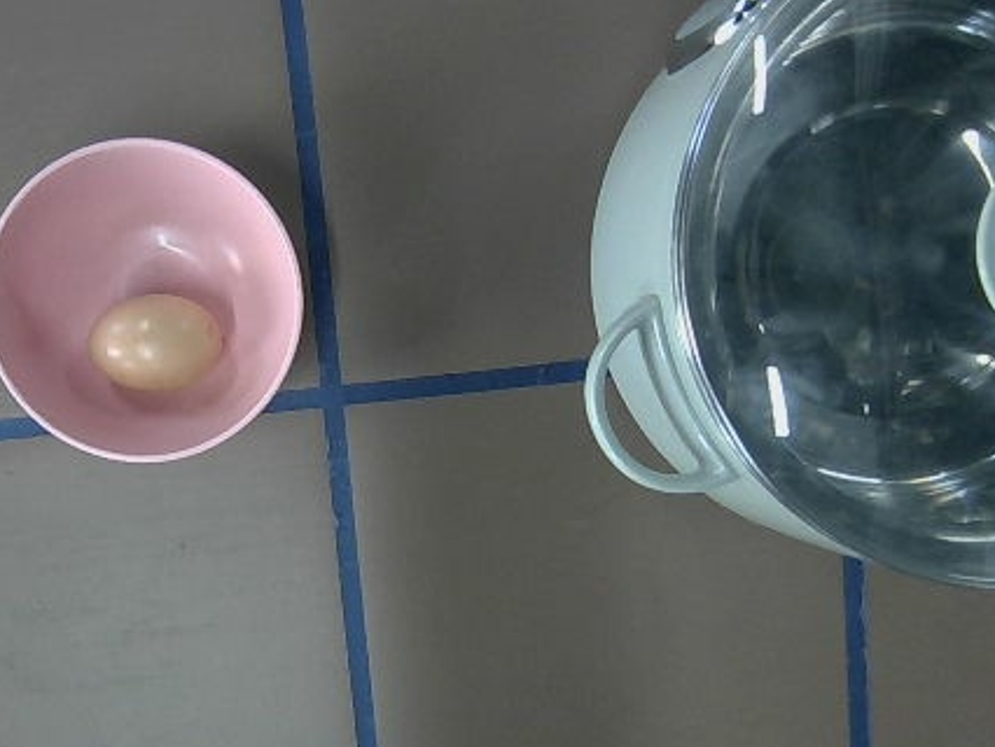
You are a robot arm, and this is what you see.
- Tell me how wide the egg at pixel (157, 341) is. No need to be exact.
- 59 mm
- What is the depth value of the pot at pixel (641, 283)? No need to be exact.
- 401 mm
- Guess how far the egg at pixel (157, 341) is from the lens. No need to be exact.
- 472 mm
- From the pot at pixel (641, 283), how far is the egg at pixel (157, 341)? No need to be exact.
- 205 mm
